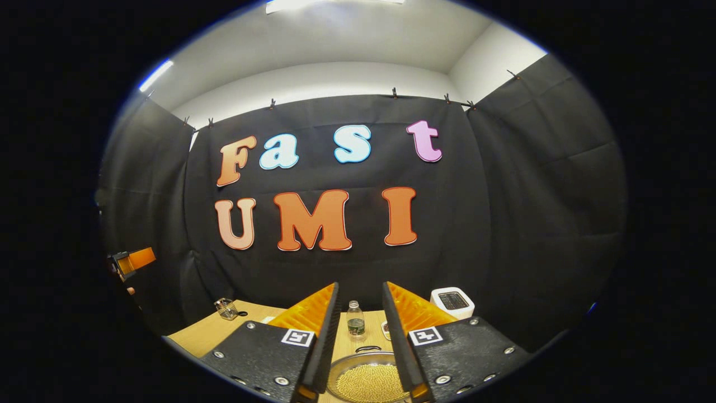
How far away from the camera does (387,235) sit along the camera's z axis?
31.87 inches

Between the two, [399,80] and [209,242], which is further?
[399,80]

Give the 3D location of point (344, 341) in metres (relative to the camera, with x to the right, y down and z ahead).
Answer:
(-0.051, 0.555, 0.472)

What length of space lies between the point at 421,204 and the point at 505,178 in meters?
0.513

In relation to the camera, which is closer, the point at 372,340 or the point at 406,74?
the point at 372,340

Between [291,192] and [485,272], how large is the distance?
113.4 cm

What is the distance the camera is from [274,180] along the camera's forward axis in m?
0.826

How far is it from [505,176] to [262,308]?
148.5 cm

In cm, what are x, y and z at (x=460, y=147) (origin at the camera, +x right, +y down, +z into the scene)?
(60.4, -39.3, 88.6)

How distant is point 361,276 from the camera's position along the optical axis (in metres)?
0.787

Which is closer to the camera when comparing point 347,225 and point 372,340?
point 372,340

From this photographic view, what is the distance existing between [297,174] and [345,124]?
0.399 metres

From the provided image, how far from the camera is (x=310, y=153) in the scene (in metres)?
0.848

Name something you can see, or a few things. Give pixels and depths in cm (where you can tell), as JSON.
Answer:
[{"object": "glass cup", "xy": [225, 308]}, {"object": "thin dark loop handle", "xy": [366, 348]}, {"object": "metal pot", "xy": [366, 380]}, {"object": "white box", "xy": [452, 301], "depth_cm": 46.2}, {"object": "small bottle", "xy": [354, 322], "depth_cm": 46.0}]

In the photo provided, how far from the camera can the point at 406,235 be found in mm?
813

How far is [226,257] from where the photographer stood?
0.762 metres

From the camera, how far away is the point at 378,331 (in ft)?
1.747

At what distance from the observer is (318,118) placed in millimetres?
880
